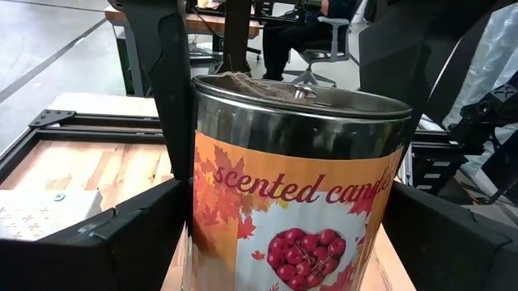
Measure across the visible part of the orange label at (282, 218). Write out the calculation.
Real span ≈ 5.8 cm
Edge pixels: (193, 211), (378, 226)
Span in the image = √((378 − 193)² + (226 − 211)²) = 186 px
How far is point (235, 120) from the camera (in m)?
0.067
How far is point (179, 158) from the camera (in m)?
0.096
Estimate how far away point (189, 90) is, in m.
0.091
